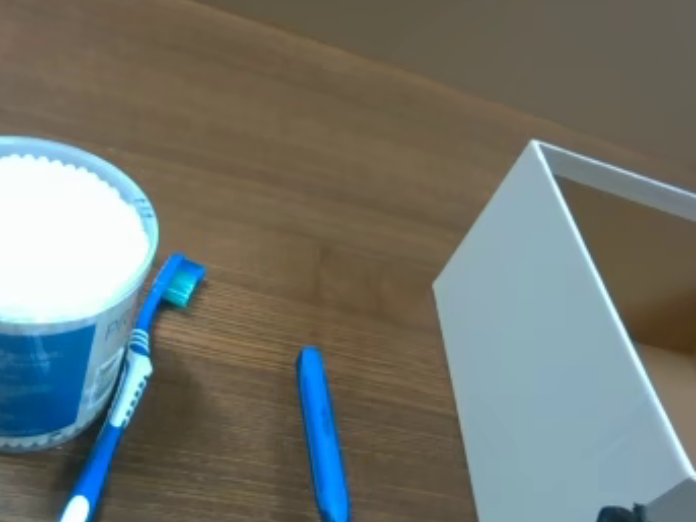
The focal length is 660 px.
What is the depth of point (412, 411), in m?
0.31
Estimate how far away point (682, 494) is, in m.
0.20
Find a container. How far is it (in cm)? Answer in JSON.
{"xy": [15, 376], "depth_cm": 20.1}
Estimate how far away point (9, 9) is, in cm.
44.5
